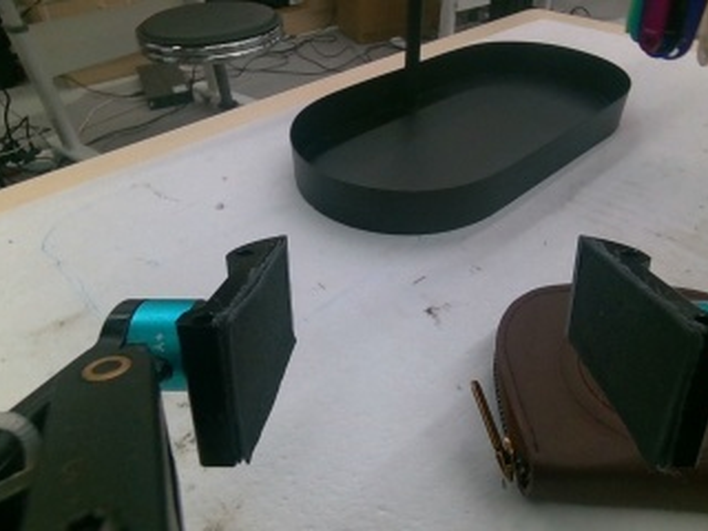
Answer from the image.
farther one between the pouch @ x=571, y=441 and the surface at x=346, y=228:
surface at x=346, y=228
camera depth of the surface at x=23, y=78 (cm):
183.9
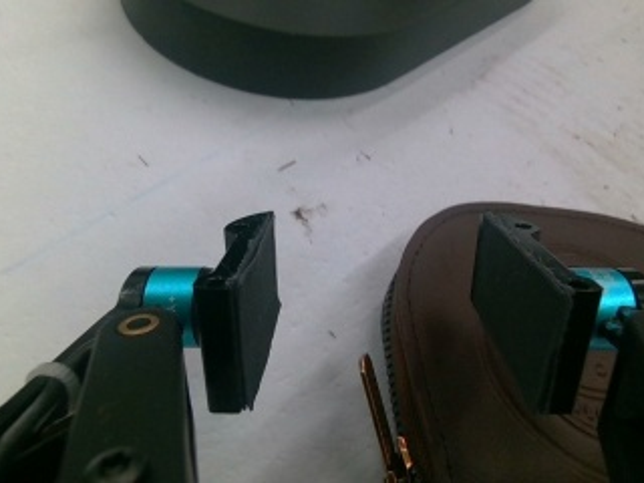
farther one between the brown zip pouch @ x=475, y=403 and the surface at x=204, y=200:
surface at x=204, y=200
camera depth of the surface at x=399, y=99 (cm):
19.6
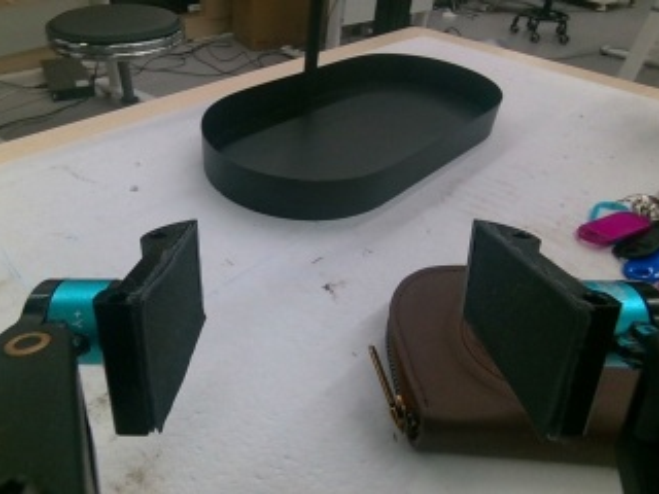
farther one between the pouch @ x=449, y=383 and the surface at x=237, y=219:
surface at x=237, y=219
camera depth of the oval black tray @ x=353, y=190 (cm):
28.0
